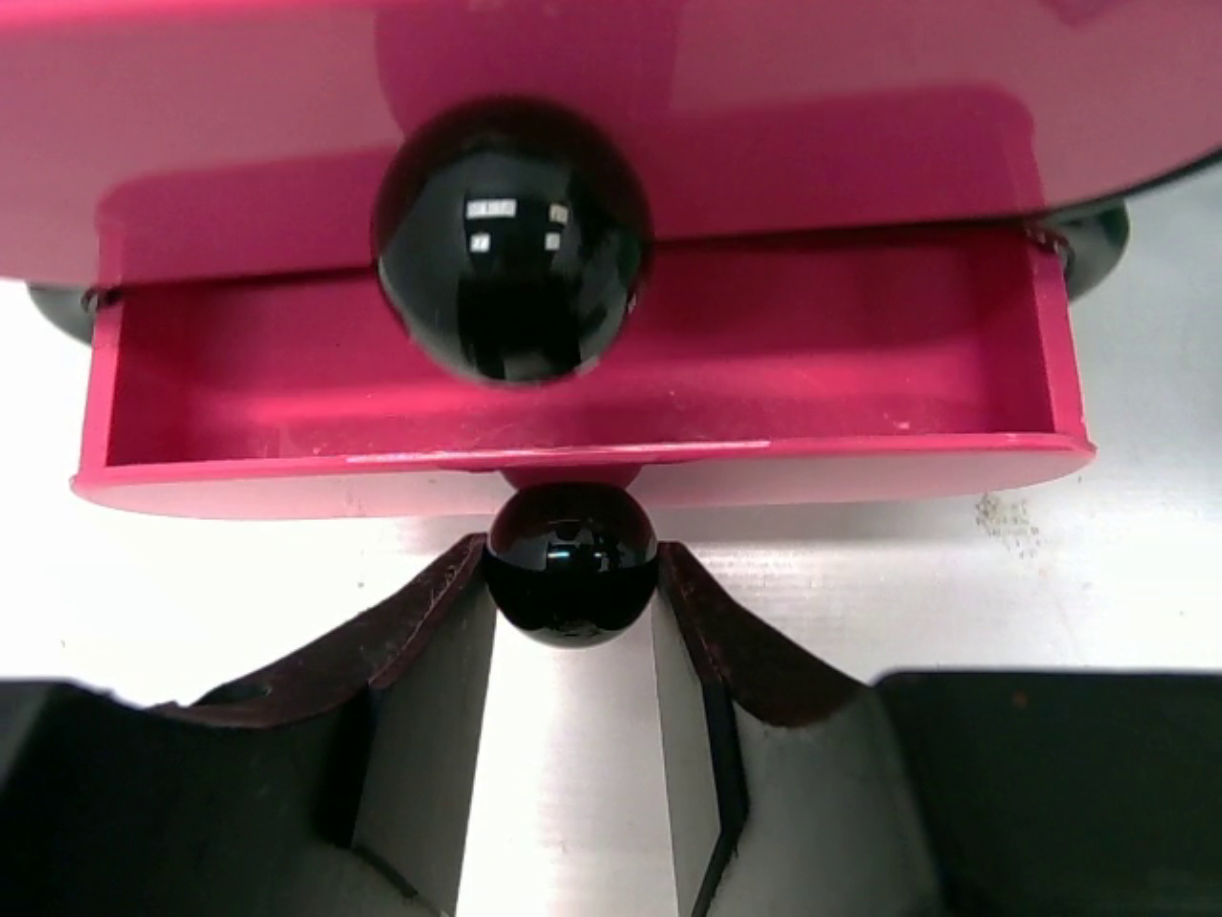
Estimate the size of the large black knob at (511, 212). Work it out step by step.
Real size ≈ 2.6 cm
Opposite edges: (511, 106), (511, 381)
Size in the image = 381 - 106 = 275 px
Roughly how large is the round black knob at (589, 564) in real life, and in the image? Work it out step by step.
Real size ≈ 3.0 cm
Opposite edges: (484, 564), (655, 564)
Size in the image = 655 - 484 = 171 px
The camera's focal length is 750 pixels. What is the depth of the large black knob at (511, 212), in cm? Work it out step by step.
Distance = focal length · real size / size in the image = 750 · 2.6 / 275 = 7.1 cm
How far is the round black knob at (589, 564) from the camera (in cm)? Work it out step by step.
Distance = focal length · real size / size in the image = 750 · 3.0 / 171 = 13.2 cm
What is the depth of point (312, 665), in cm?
8.3
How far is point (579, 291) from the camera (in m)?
0.070
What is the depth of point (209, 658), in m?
0.227
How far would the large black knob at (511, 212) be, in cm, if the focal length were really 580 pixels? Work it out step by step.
Distance = focal length · real size / size in the image = 580 · 2.6 / 275 = 5.5 cm
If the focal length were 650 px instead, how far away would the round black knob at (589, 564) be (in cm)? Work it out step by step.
Distance = focal length · real size / size in the image = 650 · 3.0 / 171 = 11.4 cm
